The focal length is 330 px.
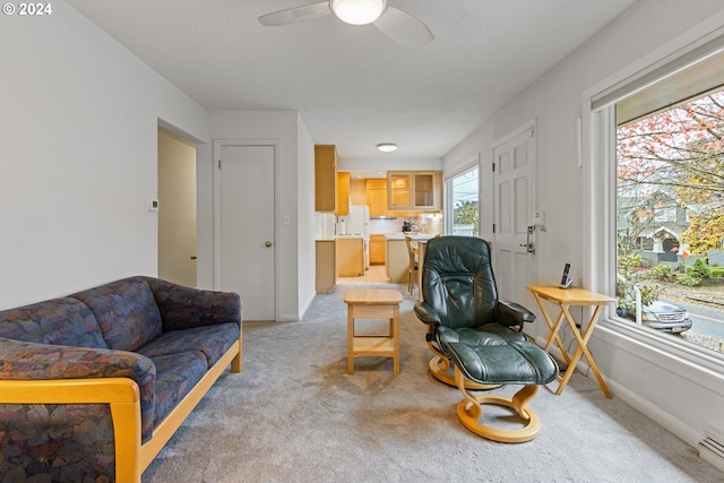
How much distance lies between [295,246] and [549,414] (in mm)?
2817

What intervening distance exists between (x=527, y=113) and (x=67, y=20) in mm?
3511

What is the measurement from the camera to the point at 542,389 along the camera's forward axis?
86.4 inches

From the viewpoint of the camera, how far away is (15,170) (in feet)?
5.17

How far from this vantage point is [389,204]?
6273 mm

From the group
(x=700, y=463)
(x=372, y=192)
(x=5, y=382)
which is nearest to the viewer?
(x=5, y=382)

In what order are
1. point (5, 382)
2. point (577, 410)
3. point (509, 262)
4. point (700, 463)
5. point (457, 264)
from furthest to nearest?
1. point (509, 262)
2. point (457, 264)
3. point (577, 410)
4. point (700, 463)
5. point (5, 382)

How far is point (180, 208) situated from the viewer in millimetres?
4215

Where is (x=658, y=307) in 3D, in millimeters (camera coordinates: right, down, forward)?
(1825, 403, 2004)

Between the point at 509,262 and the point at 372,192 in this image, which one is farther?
the point at 372,192

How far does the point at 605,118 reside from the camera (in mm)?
2248

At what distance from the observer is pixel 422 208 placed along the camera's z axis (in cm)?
631

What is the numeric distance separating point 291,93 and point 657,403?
11.8ft

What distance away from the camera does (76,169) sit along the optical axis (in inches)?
75.9

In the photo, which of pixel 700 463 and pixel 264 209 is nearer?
pixel 700 463

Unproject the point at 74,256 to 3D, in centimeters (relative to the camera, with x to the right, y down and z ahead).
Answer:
(-168, 9, 190)

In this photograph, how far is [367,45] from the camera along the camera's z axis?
7.66ft

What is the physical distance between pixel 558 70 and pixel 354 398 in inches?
116

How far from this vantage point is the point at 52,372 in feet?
3.56

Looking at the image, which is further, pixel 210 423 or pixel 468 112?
pixel 468 112

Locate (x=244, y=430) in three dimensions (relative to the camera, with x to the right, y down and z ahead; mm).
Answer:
(-639, 1030, 1778)

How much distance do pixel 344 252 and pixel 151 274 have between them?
454 centimetres

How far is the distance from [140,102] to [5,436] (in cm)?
234
